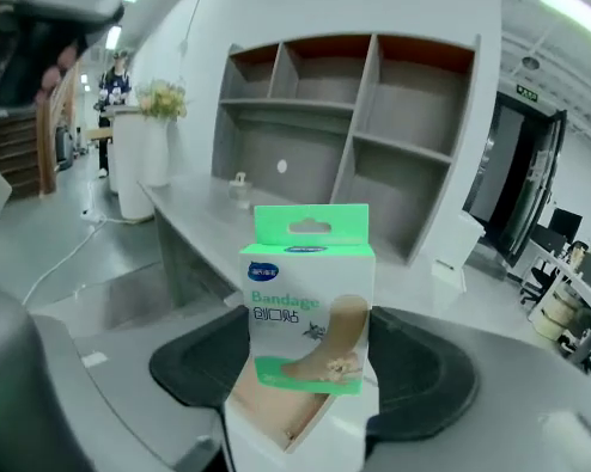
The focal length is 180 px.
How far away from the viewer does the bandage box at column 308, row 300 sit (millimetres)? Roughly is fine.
87
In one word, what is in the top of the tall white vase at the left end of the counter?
Flowers
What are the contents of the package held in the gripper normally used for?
They are used to cover and protect small cuts and scrapes.
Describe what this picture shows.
A gripper holds up a small green and white box in a room with a long grey counter, empty shelves and office furniture in the background.
